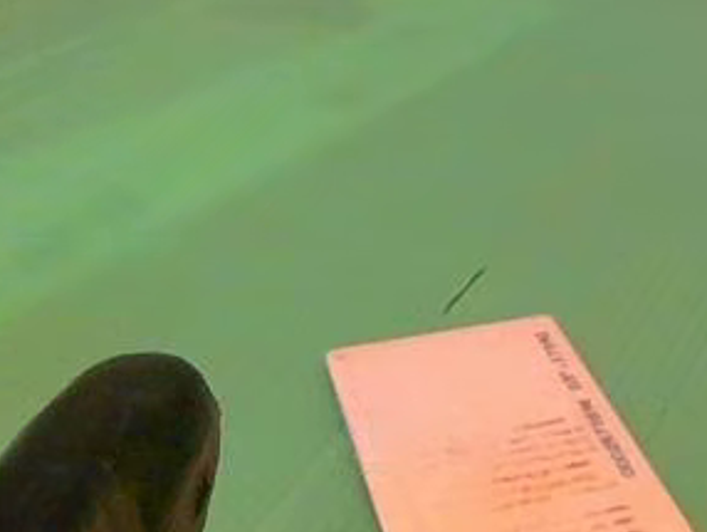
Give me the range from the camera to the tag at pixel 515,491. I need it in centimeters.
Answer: 18.3 centimeters
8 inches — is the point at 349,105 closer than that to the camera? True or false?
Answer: false
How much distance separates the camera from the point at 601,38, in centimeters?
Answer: 37.2 centimeters
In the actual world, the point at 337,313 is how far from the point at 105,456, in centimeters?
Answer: 16.6 centimeters
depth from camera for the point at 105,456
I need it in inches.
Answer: 3.0 inches
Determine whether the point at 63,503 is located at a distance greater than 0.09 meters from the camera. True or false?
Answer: false
